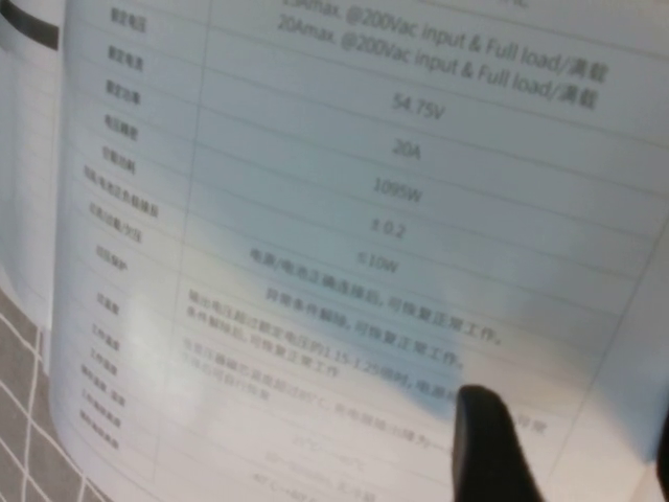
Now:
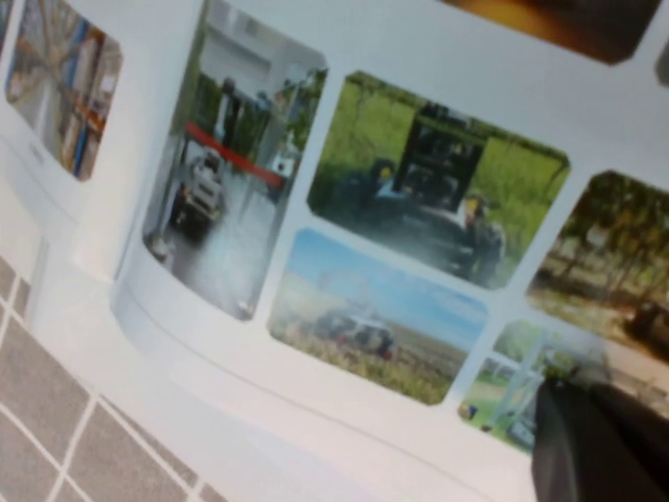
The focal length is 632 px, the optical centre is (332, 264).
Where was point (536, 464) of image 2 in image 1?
on the gripper
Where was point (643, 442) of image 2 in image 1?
on the gripper
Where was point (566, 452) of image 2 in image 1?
on the gripper
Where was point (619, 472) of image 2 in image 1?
on the gripper
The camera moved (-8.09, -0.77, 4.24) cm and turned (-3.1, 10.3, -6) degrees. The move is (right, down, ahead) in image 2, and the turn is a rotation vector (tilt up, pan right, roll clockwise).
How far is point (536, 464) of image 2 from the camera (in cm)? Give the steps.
In image 1: it moves with the camera, so can't triangulate
Depth by eye ≈ 11.7 cm
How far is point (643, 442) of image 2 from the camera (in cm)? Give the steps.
In image 1: it moves with the camera, so can't triangulate
Depth by eye ≈ 9.5 cm
